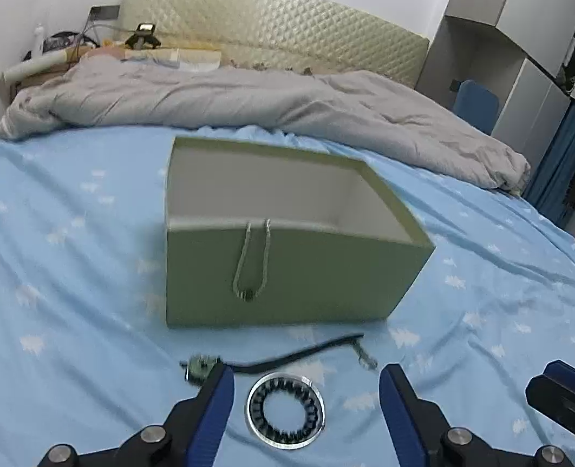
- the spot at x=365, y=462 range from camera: 0.201 m
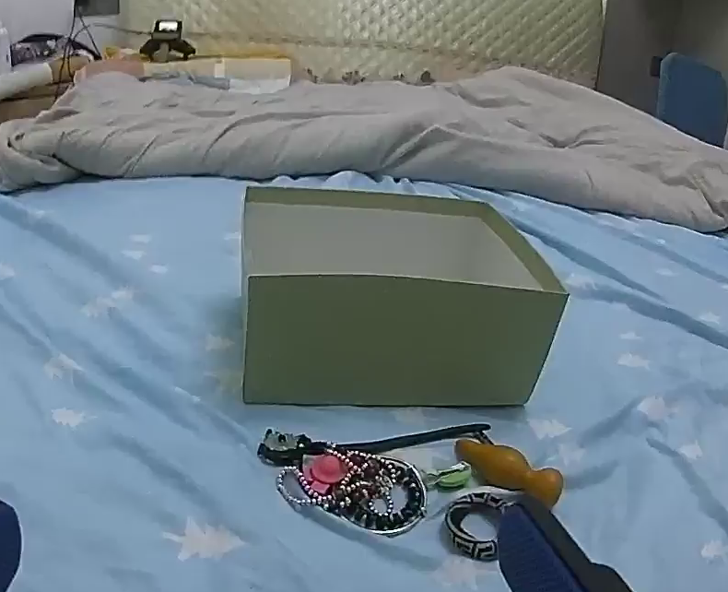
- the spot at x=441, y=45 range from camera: 1.846 m
